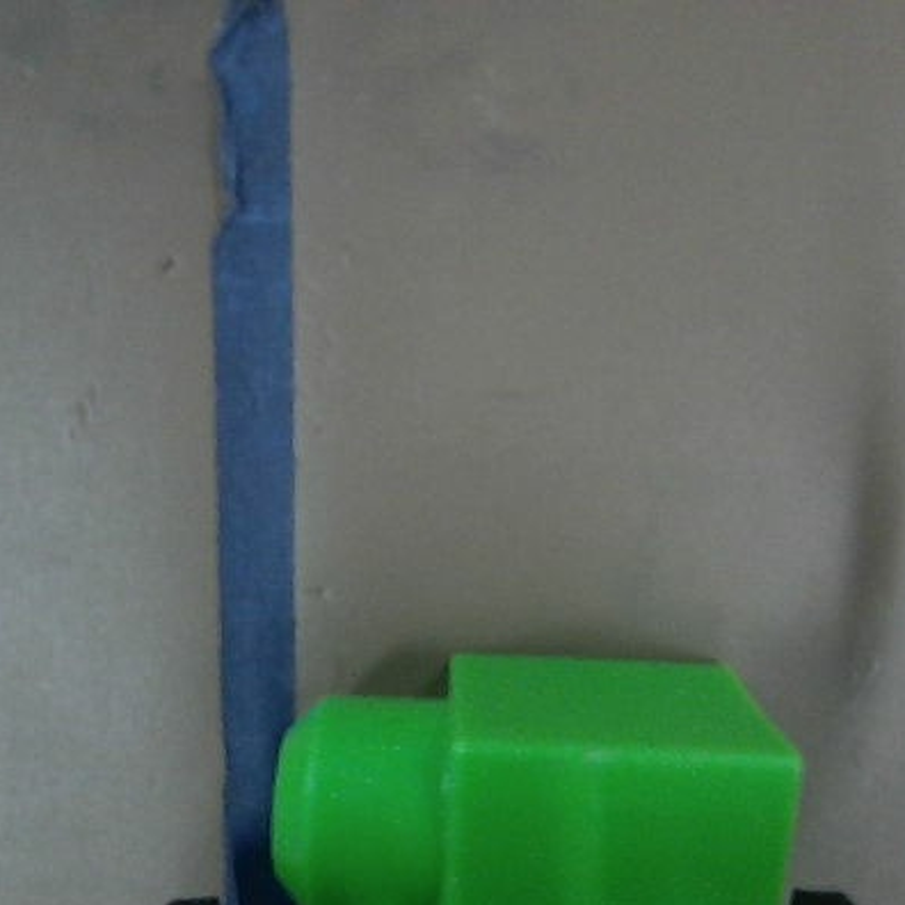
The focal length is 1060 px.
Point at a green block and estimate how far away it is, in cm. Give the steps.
Pixel: (538, 862)
Edge pixels: (282, 876), (785, 876)
Size in pixels = 785 − 282 = 503 px
Physical size ≈ 5.7 cm
Depth = focal length × physical size / size in pixels = 1060 × 5.7 / 503 = 12.0 cm
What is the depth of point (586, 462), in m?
0.14
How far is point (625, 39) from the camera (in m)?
0.13
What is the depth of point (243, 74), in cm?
12.9
